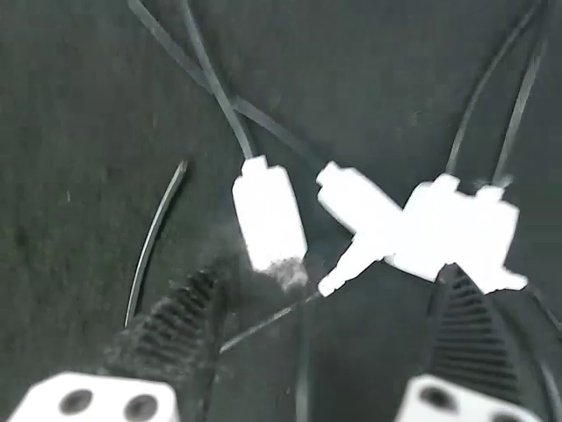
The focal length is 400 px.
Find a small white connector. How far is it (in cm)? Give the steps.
Pixel: (268, 214)
Opposite edges: (254, 158), (280, 261)
Apparent size = √((280 - 254)² + (261 - 158)²) = 106 px
Physical size ≈ 6.1 cm
Depth = focal length · physical size / apparent size = 400 · 6.1 / 106 = 23.0 cm
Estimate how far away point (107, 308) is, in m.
0.221
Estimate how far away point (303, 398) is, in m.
0.242
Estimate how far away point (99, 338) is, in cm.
22.3
